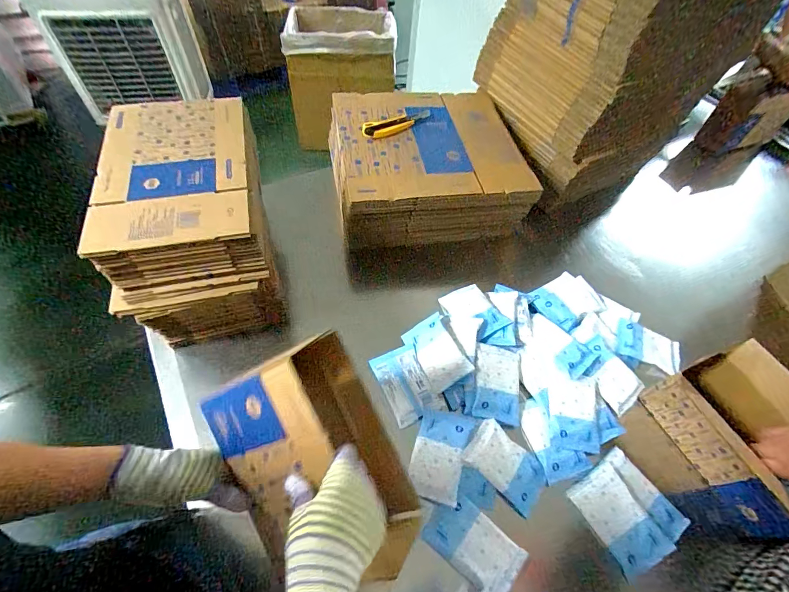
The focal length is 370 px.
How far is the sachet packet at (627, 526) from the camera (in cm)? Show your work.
Opposite edges: (584, 477), (654, 565)
Real size across the line of sight: about 17.2 cm
Size in the image = sqrt((654 - 584)^2 + (565 - 477)^2) = 112 px
Depth = focal length * real size / size in the image = 370 * 17.2 / 112 = 56.8 cm
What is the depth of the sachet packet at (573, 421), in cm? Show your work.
Opposite edges: (589, 377), (590, 454)
Real size across the line of sight: about 13.3 cm
Size in the image = sqrt((590 - 589)^2 + (454 - 377)^2) = 77 px
Depth = focal length * real size / size in the image = 370 * 13.3 / 77 = 63.9 cm
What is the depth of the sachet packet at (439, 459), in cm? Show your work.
Opposite edges: (452, 412), (428, 500)
Real size across the line of sight: about 14.7 cm
Size in the image = sqrt((452 - 428)^2 + (500 - 412)^2) = 91 px
Depth = focal length * real size / size in the image = 370 * 14.7 / 91 = 59.8 cm
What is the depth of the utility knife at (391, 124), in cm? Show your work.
Opposite edges: (361, 130), (430, 115)
Real size across the line of sight: about 16.4 cm
Size in the image = sqrt((430 - 361)^2 + (130 - 115)^2) = 71 px
Depth = focal length * real size / size in the image = 370 * 16.4 / 71 = 85.5 cm
